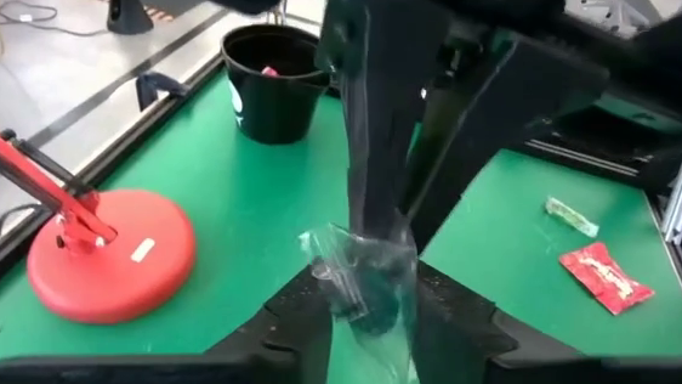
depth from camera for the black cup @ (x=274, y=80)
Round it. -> 0.48 metres
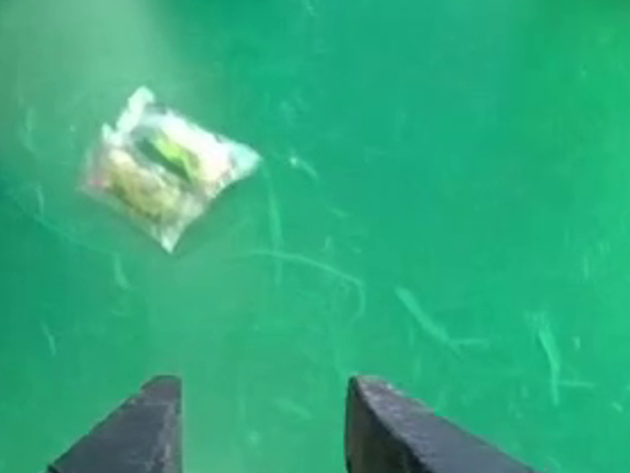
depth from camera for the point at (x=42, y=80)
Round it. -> 0.41 metres
